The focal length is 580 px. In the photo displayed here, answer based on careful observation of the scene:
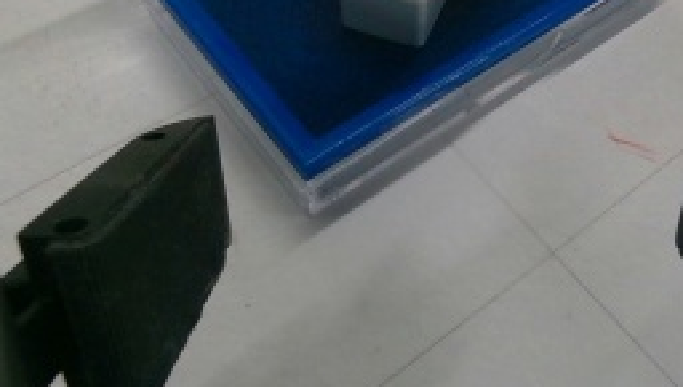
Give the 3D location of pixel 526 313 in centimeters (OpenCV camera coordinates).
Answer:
(4.4, 2.8, 13.2)

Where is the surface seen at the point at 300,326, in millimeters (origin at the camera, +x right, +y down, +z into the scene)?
(-9, 31, 134)

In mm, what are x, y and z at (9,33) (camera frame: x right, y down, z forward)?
(-97, -47, 185)

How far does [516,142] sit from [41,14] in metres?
0.15

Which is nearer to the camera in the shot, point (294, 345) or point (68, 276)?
point (68, 276)

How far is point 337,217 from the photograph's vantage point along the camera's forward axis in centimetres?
14.8

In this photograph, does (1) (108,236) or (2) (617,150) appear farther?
(2) (617,150)

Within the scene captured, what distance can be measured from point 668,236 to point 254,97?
11.1cm

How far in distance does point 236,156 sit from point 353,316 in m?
0.06

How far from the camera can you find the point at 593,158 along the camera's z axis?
0.15 meters

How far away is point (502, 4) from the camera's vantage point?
0.16 meters

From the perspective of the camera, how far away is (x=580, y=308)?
5.16 inches

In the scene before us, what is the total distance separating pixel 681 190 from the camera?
0.472ft

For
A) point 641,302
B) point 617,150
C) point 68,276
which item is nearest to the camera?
point 68,276

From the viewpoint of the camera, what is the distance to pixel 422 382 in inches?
4.95

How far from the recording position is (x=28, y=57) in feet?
0.59

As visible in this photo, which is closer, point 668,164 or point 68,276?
point 68,276

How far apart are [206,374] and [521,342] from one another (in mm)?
71

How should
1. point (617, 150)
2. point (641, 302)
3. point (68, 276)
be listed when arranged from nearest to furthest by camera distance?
1. point (68, 276)
2. point (641, 302)
3. point (617, 150)

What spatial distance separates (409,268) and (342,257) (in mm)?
16

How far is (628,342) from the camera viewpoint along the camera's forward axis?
0.414 ft

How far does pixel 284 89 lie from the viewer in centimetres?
15.1
